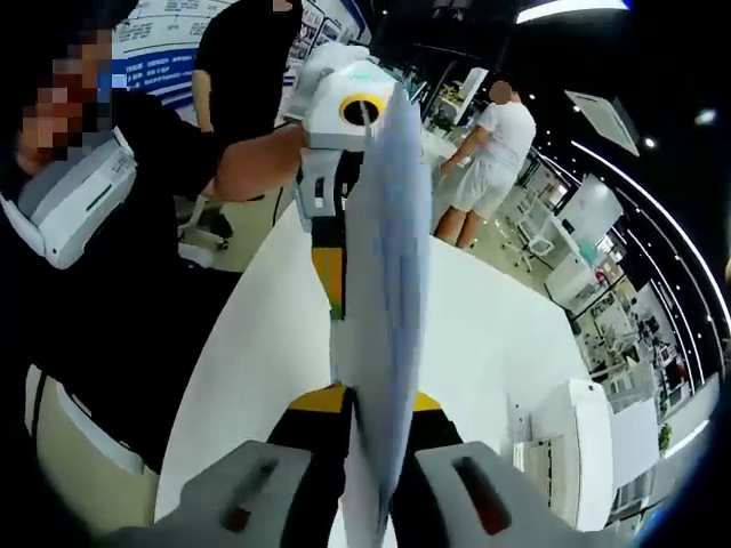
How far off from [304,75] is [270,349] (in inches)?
101.40

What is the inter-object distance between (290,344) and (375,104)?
1.025 ft

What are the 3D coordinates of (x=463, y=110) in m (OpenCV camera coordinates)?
(1.343, -2.283, 2.486)

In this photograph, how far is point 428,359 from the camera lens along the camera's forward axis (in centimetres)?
40.3

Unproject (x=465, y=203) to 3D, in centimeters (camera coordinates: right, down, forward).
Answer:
(74.2, -54.3, 160.2)

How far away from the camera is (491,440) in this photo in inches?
12.82

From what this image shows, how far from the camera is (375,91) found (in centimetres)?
11.6

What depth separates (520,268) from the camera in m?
2.786

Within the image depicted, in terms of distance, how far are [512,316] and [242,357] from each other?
2.213 ft

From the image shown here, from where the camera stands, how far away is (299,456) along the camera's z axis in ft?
0.171

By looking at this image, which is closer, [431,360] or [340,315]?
[340,315]

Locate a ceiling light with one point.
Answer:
[570,11]

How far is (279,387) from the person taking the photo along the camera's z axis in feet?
0.919

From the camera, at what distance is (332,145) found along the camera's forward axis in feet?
0.524

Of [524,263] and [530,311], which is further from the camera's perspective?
[524,263]

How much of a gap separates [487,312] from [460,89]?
348.6 cm

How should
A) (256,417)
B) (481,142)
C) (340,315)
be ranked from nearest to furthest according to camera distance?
(340,315)
(256,417)
(481,142)

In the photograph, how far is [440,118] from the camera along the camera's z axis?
8.168 feet
